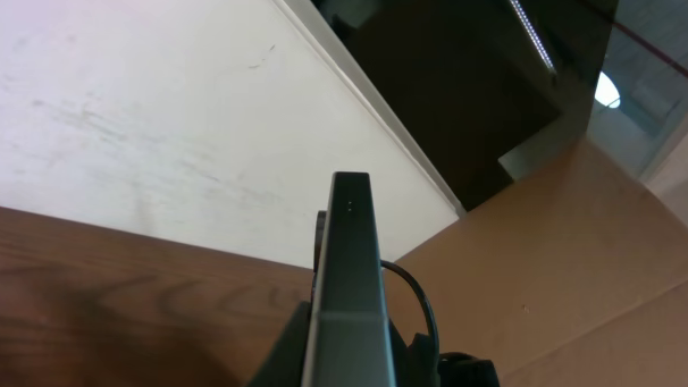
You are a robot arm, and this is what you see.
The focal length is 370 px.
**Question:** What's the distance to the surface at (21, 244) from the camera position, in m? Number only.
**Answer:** 0.375

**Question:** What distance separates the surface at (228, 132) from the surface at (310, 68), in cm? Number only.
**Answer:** 12.3

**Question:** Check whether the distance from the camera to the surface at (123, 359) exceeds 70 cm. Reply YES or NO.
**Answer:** NO

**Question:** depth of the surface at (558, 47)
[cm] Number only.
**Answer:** 69.8

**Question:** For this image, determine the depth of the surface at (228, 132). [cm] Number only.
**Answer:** 44.1

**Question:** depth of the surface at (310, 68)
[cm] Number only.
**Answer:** 42.0

